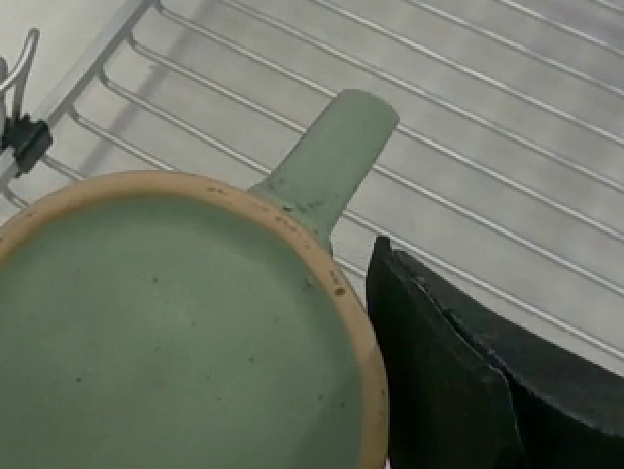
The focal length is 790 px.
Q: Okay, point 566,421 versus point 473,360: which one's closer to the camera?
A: point 566,421
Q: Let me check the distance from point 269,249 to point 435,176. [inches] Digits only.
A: 11.5
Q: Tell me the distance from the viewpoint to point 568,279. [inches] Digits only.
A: 15.5
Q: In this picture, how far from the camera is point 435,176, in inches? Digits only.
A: 16.0
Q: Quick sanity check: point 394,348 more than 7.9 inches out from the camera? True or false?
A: False.
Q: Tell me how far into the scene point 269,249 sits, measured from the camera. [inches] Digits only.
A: 5.0
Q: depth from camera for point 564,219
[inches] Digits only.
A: 16.0
